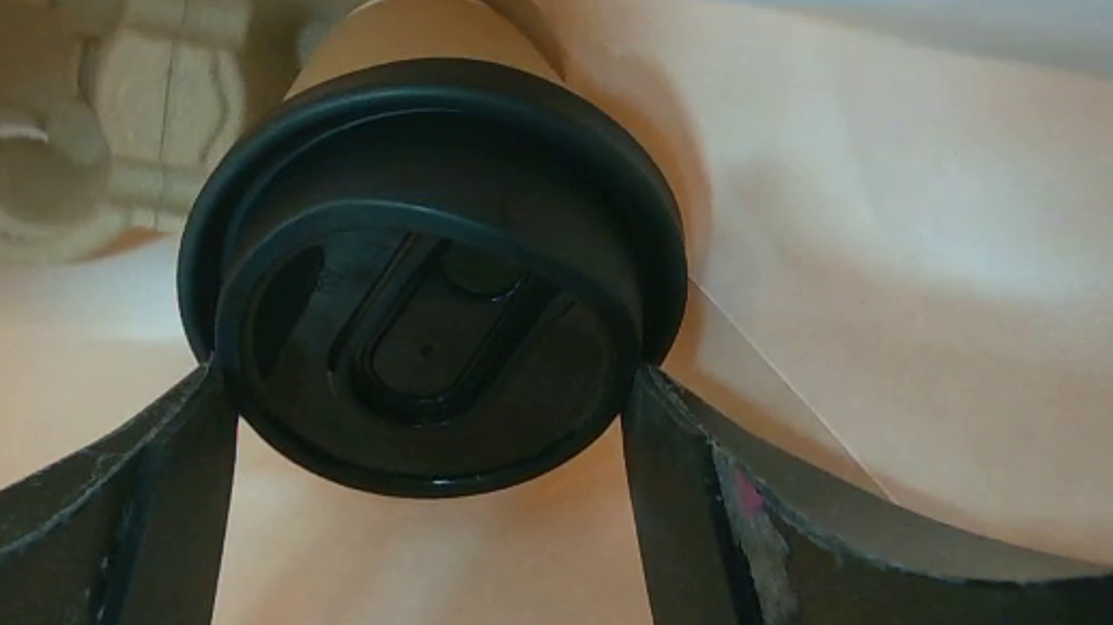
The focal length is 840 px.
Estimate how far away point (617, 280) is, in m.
0.14
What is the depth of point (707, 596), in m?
0.10
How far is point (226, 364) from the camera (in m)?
0.14
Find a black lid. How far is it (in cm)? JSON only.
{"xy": [435, 260], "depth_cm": 13.8}
